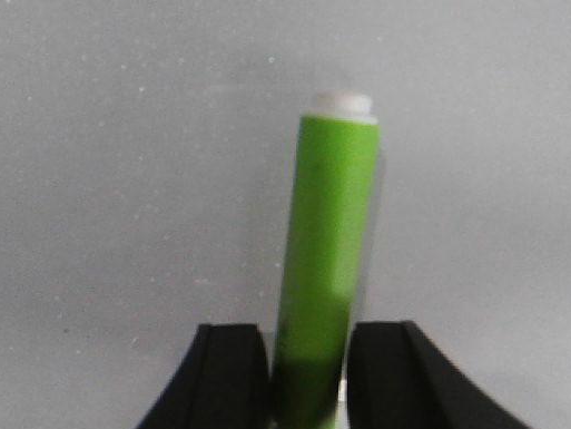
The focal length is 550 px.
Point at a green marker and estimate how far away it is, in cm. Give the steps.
Pixel: (337, 143)
Edge pixels: (282, 291), (352, 301)
Span in pixels = sqrt((352 - 282)^2 + (301 - 291)^2) = 71 px
Actual span ≈ 1.3 cm
Depth = focal length * actual span / span in pixels = 550 * 1.3 / 71 = 10.1 cm
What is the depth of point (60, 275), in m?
0.12
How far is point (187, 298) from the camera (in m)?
0.12
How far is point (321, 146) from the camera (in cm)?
9.3
